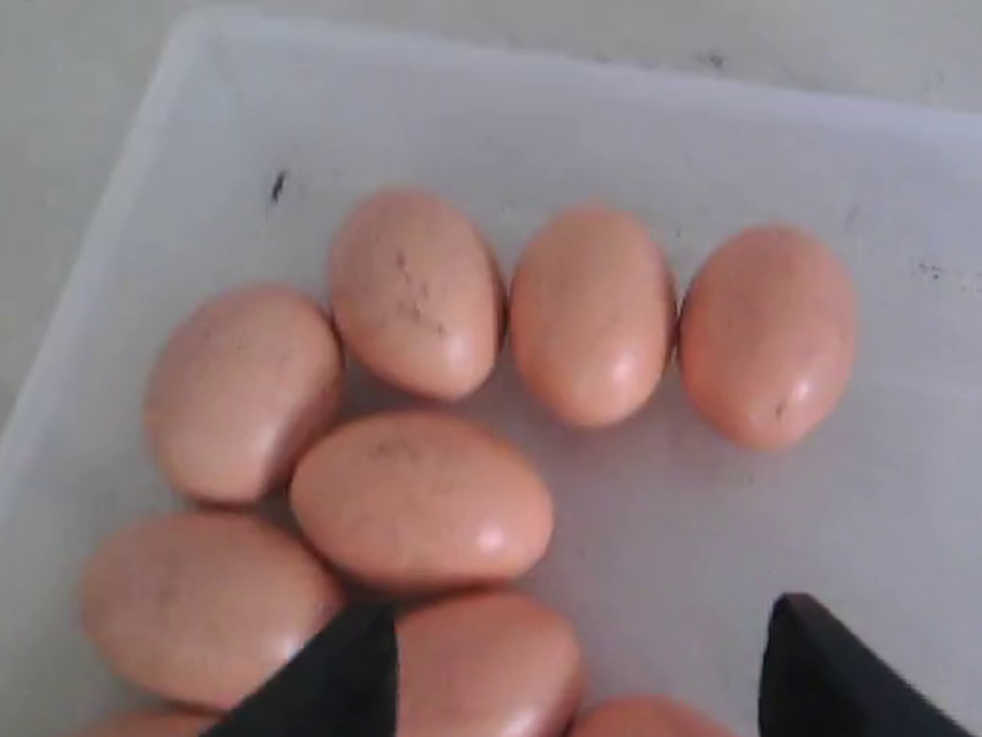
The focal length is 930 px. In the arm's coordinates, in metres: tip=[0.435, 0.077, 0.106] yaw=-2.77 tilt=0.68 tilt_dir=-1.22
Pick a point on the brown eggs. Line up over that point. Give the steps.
Brown eggs: pixel (421, 502)
Going straight down, the gripper lands at: (568, 683)
Error right in the image ≈ -0.032 m
Error up in the image ≈ 0.035 m
Image right, in the arm's axes = (cos(yaw), sin(yaw)) = (cos(-2.77), sin(-2.77)) = (-0.932, -0.363)
Image up, in the arm's axes = (-sin(yaw), cos(yaw)) = (0.363, -0.932)
Move = error right × image right + error up × image up = -0.032 × (-0.932, -0.363) + 0.035 × (0.363, -0.932) = (0.043, -0.021) m
Goal = tip + move = (0.435, 0.077) + (0.043, -0.021) = (0.478, 0.056) m
Length of the move = √(0.043² + (-0.021)²) = 0.048 m
Lined up before the move (within 0.02 m)? 0.048 ≥ 0.02, so no
